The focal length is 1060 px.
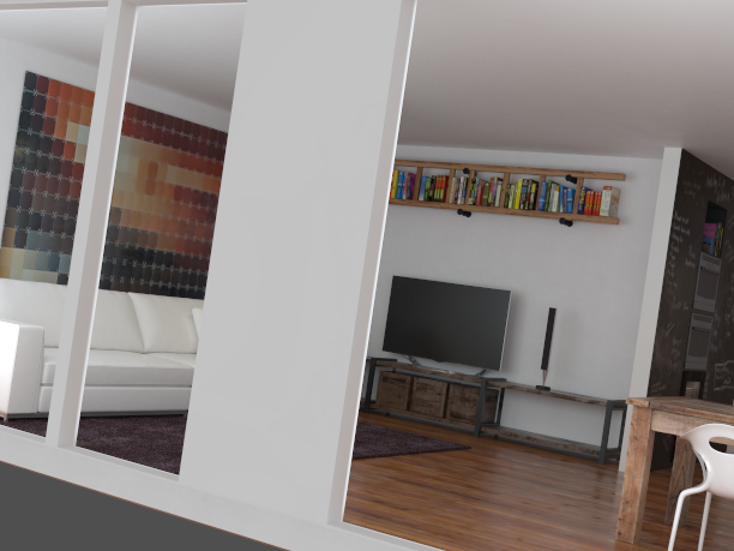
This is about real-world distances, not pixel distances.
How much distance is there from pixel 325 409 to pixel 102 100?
192cm

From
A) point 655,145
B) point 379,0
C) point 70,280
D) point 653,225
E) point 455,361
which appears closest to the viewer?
point 379,0

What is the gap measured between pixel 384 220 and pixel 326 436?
875 mm

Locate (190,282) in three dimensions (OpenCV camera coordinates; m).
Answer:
(-1.56, 0.07, 9.51)

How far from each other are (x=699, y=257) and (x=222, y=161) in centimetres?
426

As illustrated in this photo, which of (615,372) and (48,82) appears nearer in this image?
(48,82)

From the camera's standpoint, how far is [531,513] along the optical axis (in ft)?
19.1

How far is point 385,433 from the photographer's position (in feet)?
26.9

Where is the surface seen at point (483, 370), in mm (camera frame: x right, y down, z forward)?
(1024, 830, 9251)

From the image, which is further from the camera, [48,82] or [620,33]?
[48,82]

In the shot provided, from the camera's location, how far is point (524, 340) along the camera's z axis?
9178mm

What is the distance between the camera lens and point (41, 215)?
26.8 ft

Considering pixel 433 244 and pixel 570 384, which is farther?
pixel 433 244

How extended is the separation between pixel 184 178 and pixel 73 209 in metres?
1.19

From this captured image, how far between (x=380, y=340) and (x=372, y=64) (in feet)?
19.7

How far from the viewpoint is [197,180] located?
9458 millimetres

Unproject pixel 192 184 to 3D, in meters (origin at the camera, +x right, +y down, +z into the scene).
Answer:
(-1.52, -0.79, 9.42)

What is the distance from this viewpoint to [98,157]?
5.02 metres

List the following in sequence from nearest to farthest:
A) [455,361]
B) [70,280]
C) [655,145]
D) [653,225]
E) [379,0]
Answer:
[379,0] → [70,280] → [655,145] → [653,225] → [455,361]

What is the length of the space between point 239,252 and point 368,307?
66cm

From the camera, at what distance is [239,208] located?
4507mm

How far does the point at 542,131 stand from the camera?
26.9ft

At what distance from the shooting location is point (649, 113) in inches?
272
